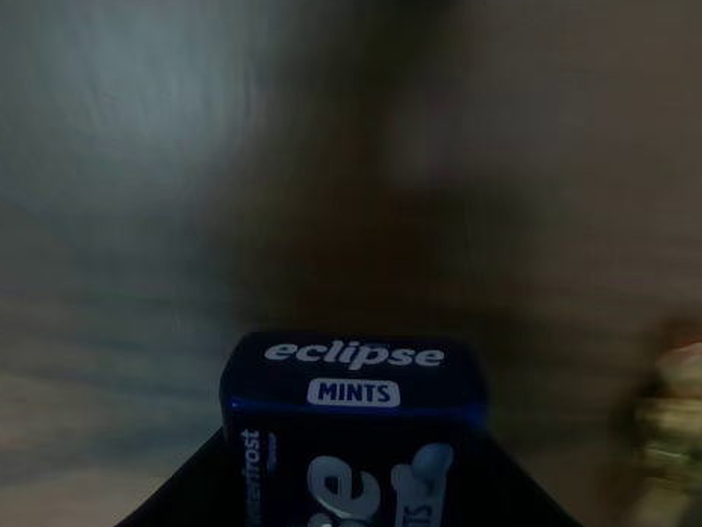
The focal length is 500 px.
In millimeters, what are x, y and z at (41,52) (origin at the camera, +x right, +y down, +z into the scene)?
(-60, -41, 97)

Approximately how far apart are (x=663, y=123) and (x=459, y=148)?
46mm

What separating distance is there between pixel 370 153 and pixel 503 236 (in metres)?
0.04

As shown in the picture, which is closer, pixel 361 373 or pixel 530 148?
pixel 361 373

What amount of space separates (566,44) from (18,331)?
0.441 ft

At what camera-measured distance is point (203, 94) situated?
0.330 feet

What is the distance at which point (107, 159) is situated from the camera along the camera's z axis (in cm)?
10.3

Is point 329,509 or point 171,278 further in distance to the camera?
point 171,278

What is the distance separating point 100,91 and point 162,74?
0.042 feet

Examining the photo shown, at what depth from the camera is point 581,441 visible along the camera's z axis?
12.8 cm

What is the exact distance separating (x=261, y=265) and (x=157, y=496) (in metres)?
0.06

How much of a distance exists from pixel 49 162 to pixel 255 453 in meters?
0.08

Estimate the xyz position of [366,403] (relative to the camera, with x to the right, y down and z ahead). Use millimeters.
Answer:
(2, 19, 65)

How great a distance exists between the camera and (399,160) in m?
0.11

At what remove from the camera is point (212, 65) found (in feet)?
0.33

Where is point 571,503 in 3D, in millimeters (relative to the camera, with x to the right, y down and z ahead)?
(61, 66, 133)

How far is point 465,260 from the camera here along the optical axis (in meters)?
0.11

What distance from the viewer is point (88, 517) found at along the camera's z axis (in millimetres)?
126

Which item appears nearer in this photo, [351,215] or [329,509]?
[329,509]

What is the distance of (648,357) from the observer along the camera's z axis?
12.2 cm

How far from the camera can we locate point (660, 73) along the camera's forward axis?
0.10m
